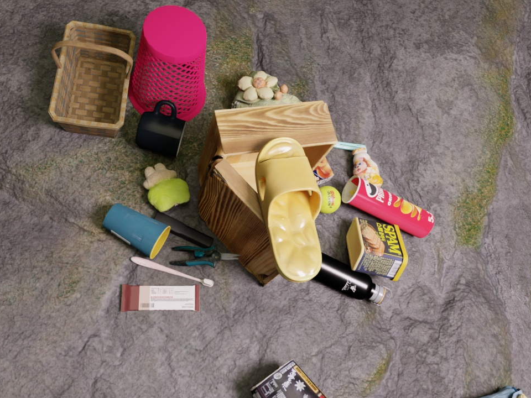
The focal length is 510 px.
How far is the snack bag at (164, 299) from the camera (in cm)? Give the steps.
Edge pixels: (120, 297), (199, 298)
True span across the view: about 16.3 cm
Span in pixels = sqrt((199 - 120)^2 + (298 - 297)^2) = 79 px
Distance from the camera = focal length * true span / span in pixels = 510 * 16.3 / 79 = 105.2 cm
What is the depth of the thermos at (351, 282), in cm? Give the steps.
Edge pixels: (321, 264), (388, 297)
True span across the view: about 16.8 cm
Span in pixels = sqrt((388 - 321)^2 + (297 - 264)^2) = 75 px
Distance from the camera = focal length * true span / span in pixels = 510 * 16.8 / 75 = 114.2 cm
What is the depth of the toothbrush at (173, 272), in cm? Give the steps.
Edge pixels: (130, 258), (213, 284)
True span across the view: about 18.4 cm
Span in pixels = sqrt((213 - 130)^2 + (284 - 258)^2) = 87 px
Distance from the camera = focal length * true span / span in pixels = 510 * 18.4 / 87 = 107.9 cm
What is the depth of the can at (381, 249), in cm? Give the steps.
Edge pixels: (354, 218), (396, 281)
True span across the view: about 17.1 cm
Span in pixels = sqrt((396 - 354)^2 + (281 - 218)^2) = 76 px
Distance from the camera = focal length * true span / span in pixels = 510 * 17.1 / 76 = 114.8 cm
